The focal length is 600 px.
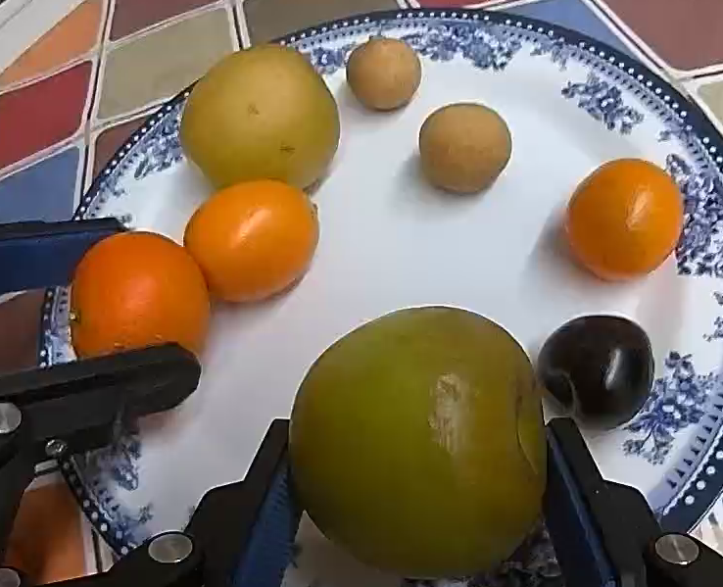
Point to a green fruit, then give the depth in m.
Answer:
(418, 440), 0.087 m

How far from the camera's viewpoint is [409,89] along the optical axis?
7.71 inches

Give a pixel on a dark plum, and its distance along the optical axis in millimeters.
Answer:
[597, 368], 122 millimeters

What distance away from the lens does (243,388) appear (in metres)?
0.159

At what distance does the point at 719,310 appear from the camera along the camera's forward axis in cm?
13.4

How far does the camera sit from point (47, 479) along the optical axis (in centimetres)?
15.7

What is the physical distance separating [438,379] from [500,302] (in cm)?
7.1

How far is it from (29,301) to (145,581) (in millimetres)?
159

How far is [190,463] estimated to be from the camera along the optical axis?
0.479 feet

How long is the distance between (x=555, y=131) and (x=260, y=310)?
0.358ft

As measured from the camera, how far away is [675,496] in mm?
112

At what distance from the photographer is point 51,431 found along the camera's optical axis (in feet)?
0.351

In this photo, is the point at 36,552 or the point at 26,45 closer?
the point at 36,552

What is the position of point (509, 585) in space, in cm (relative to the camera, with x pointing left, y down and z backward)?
(-2.9, 6.1, -11.2)

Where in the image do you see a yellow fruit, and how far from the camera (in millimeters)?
[262, 117], 159 millimeters

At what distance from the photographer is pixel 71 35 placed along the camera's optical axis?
0.304 metres

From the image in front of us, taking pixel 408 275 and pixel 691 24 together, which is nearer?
pixel 408 275

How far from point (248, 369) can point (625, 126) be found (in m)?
0.137

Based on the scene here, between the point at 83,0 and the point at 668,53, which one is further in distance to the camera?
the point at 83,0

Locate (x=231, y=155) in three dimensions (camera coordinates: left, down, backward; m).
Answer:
(0.036, -0.038, -0.162)
